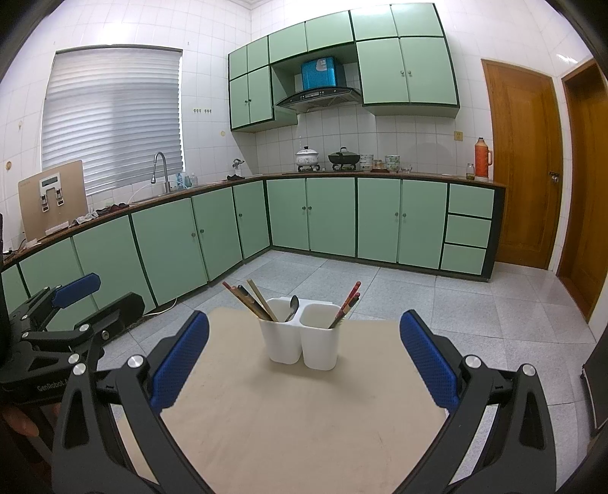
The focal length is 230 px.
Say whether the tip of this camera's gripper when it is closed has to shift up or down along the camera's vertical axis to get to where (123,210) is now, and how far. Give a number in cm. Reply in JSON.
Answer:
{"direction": "up", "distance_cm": 27.1}

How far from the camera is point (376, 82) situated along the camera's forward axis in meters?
1.46

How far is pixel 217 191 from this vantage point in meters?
1.75

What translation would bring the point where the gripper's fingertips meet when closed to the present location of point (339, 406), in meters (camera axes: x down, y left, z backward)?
(0.238, -0.058, -0.206)

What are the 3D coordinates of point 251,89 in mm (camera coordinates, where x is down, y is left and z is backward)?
(-1701, 577, -2024)

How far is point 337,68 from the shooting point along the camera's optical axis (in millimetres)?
1771

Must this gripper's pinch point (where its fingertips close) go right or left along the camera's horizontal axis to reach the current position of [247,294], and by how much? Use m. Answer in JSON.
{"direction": "left", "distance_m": 0.090}

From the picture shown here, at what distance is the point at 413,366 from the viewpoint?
394mm

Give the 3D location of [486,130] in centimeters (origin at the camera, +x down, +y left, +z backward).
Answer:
(-108.2, -165.8, -143.3)

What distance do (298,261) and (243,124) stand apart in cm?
160.7

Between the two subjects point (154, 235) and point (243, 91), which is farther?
point (243, 91)

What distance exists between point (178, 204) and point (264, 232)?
1.05 m

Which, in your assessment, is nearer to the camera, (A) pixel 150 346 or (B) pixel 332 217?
(A) pixel 150 346

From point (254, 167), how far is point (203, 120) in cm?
94.4

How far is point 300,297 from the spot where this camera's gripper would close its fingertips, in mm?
1509

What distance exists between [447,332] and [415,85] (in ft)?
5.72

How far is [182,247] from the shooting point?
4.998ft

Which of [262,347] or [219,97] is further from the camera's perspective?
[219,97]

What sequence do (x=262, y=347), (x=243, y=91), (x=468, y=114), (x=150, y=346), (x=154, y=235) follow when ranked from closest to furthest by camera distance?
(x=262, y=347) < (x=150, y=346) < (x=154, y=235) < (x=468, y=114) < (x=243, y=91)

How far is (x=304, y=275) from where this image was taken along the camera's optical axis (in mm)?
1902

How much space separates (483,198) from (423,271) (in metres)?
0.78

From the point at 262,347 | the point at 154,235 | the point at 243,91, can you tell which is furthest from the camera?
the point at 243,91

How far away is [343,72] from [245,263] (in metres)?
2.21

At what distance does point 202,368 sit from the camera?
422mm

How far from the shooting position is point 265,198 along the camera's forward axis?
2.30 m

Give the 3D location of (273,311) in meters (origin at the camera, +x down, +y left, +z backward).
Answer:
(0.127, 0.063, -0.454)

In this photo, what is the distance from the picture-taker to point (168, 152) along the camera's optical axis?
1.78 metres
